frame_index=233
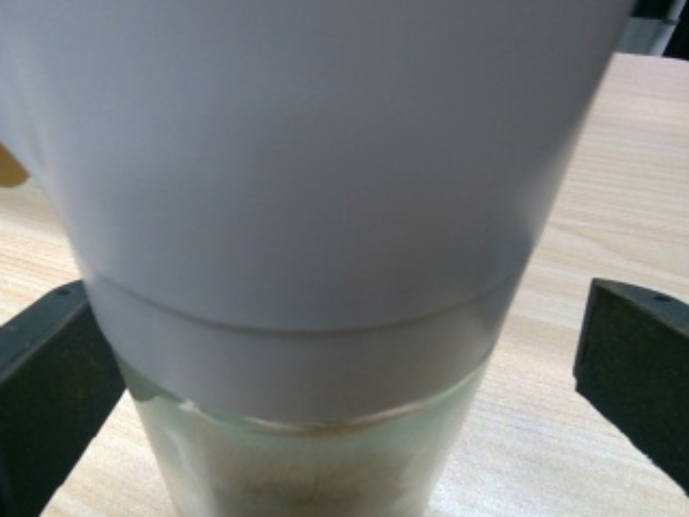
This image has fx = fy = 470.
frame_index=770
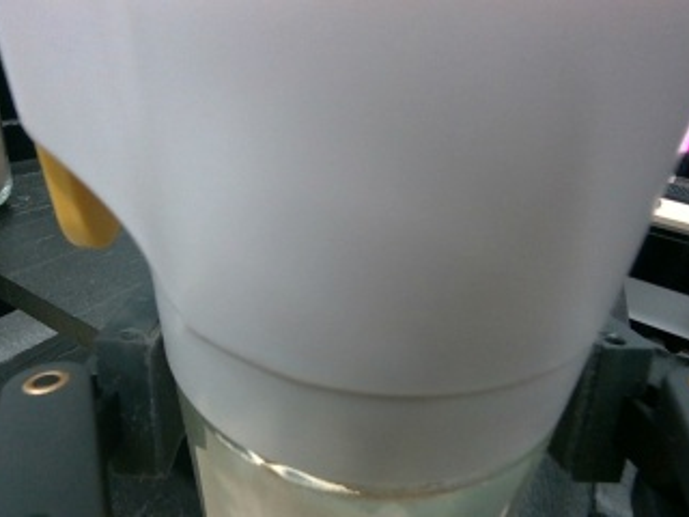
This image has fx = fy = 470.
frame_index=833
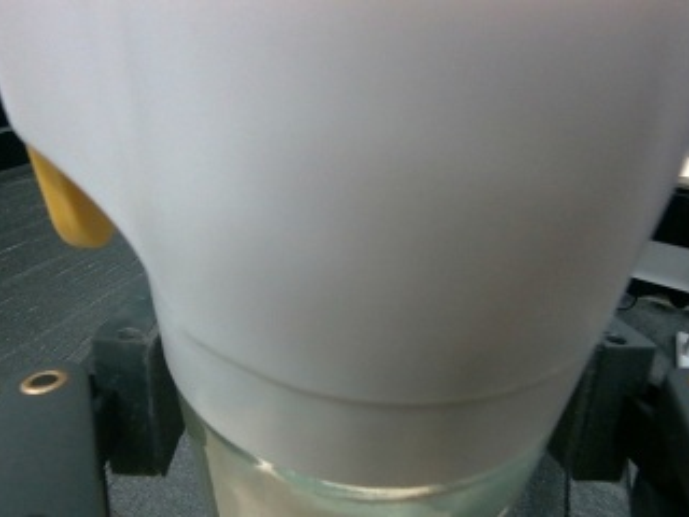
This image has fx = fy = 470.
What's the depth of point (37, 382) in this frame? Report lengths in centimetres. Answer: 6.5 cm.
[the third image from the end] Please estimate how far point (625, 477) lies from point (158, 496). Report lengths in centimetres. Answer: 16.5 cm.
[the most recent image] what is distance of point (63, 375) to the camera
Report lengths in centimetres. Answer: 6.6 cm.
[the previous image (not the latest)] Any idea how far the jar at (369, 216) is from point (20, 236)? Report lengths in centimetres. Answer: 26.2 cm.
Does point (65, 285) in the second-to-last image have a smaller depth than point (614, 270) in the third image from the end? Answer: Yes.
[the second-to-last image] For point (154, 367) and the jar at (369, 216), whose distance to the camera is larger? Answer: Point (154, 367).
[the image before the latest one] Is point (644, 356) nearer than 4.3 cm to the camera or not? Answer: No.
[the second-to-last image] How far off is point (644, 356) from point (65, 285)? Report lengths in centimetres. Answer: 21.7 cm.
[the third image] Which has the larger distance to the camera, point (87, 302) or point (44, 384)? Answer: Point (87, 302).
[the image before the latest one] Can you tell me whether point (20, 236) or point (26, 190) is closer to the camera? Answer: Point (20, 236).
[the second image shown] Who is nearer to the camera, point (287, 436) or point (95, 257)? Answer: Point (287, 436).
